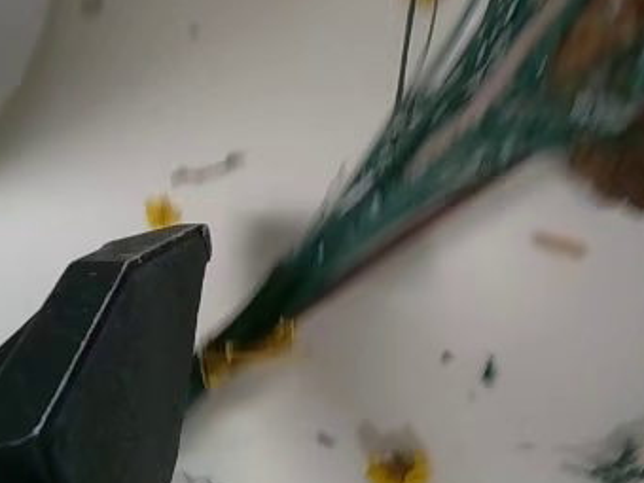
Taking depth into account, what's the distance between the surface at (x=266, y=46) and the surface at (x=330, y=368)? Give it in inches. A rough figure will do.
2
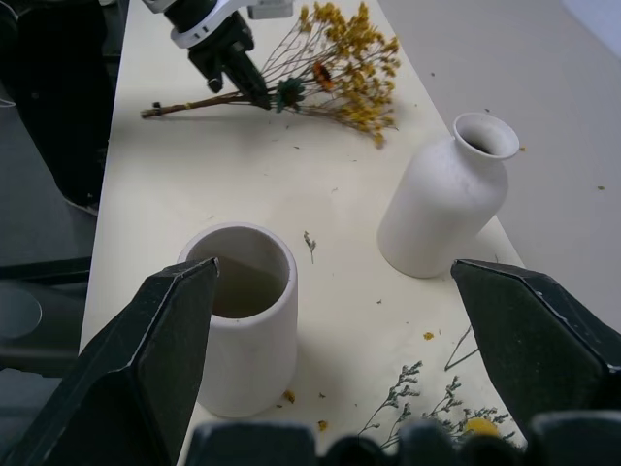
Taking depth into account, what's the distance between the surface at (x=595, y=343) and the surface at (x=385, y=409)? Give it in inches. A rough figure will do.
10
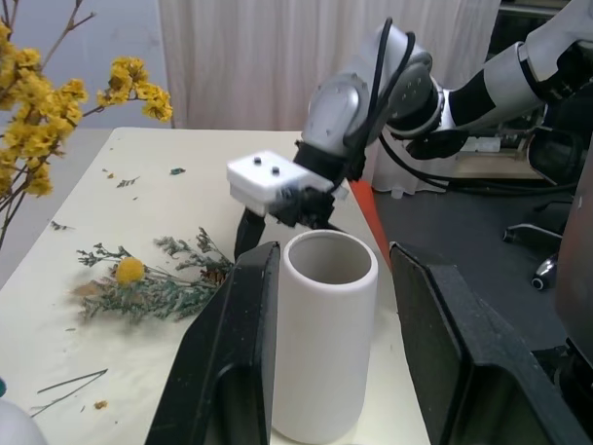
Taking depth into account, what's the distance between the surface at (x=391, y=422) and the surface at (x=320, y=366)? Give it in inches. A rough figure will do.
4
